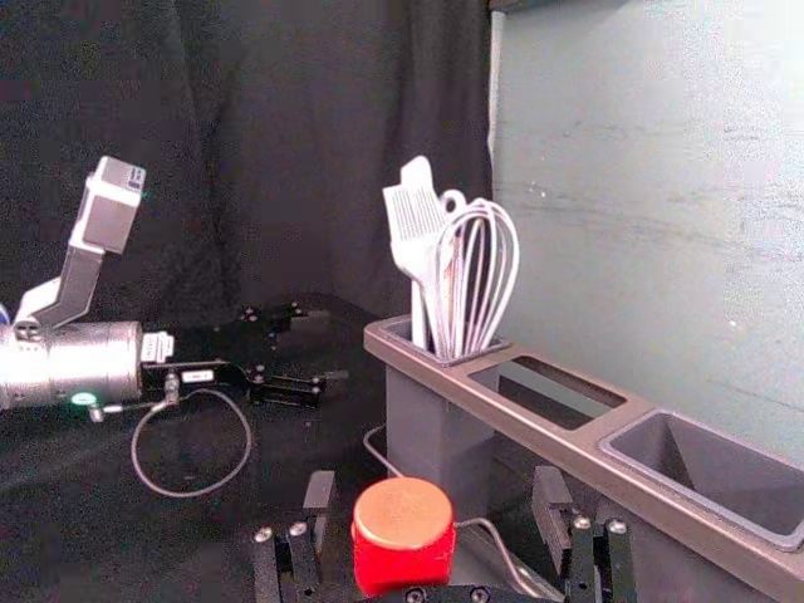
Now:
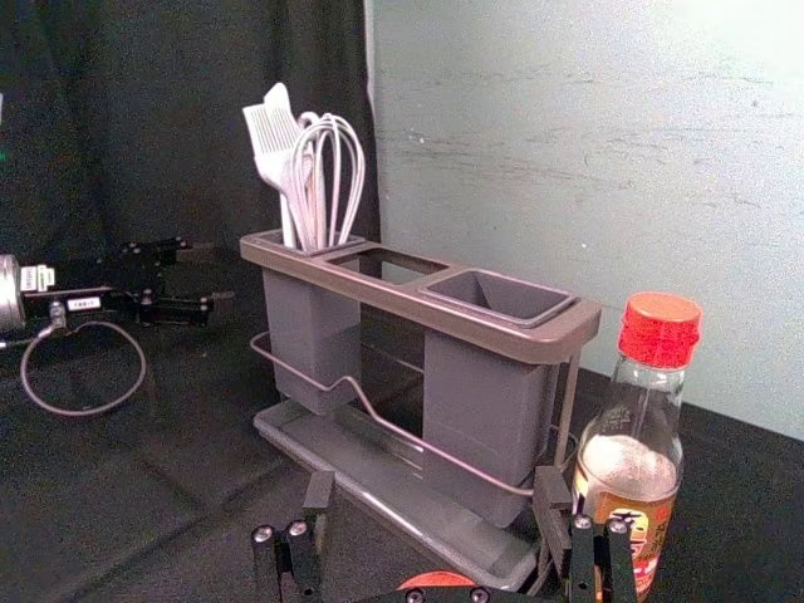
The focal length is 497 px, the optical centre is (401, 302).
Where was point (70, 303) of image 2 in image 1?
[185, 375]
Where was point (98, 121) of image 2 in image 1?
[226, 172]
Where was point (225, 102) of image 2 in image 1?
[345, 154]
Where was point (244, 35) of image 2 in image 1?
[368, 89]
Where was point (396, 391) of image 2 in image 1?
[516, 497]
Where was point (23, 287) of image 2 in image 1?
[143, 356]
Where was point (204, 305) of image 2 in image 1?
[316, 387]
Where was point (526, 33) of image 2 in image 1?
[675, 84]
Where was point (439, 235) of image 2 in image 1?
[555, 296]
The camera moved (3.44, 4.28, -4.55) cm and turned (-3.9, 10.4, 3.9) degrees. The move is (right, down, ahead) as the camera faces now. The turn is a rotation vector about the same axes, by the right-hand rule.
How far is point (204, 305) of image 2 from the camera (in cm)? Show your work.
Same point in image 1: (316, 387)
Lens distortion: small
With the camera's turn undone = (316, 387) rotated by (3.9, -10.4, -3.9) degrees = (226, 365)
Disparity in y = 365 - 305 = 60 px
Pixels from centre = 365 - 302 = 63 px
Depth = (focal length * move down - pixels from centre * move ahead) / disparity = (497 * 4.28 - 63 * (-4.55)) / 60 = (2127.16 - (-286.65)) / 60 = 2413.81 / 60 = 40.2 cm
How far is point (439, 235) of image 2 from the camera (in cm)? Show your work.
Same point in image 1: (555, 296)
Lens distortion: small
With the camera's turn undone = (555, 296) rotated by (3.9, -10.4, -3.9) degrees = (459, 256)
Disparity in y = 256 - 235 = 21 px
Pixels from centre = 256 - 302 = -46 px
Depth = (focal length * move down - pixels from centre * move ahead) / disparity = (497 * 4.28 - (-46) * (-4.55)) / 21 = (2127.16 - 209.3) / 21 = 1917.86 / 21 = 91.3 cm
